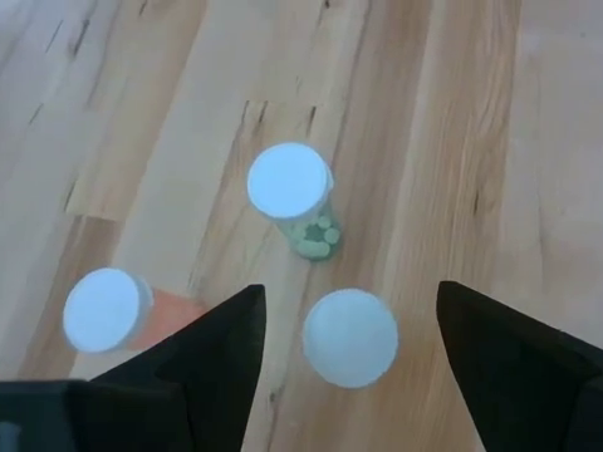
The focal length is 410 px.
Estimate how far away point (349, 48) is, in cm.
21.7
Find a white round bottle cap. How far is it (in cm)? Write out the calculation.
Position in the image: (351, 324)
Opposite edges: (316, 303), (384, 371)
Span in pixels = √((384 - 316)² + (371 - 303)²) = 96 px
True span ≈ 2.5 cm
Depth = focal length · true span / span in pixels = 410 · 2.5 / 96 = 10.7 cm
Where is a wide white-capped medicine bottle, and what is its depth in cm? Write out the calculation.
Position in the image: (289, 180)
Opposite edges: (275, 224), (330, 173)
Span in pixels = √((330 - 275)² + (224 - 173)²) = 75 px
True span ≈ 2.4 cm
Depth = focal length · true span / span in pixels = 410 · 2.4 / 75 = 13.1 cm
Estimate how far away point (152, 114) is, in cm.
22.6
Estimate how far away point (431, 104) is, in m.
0.198
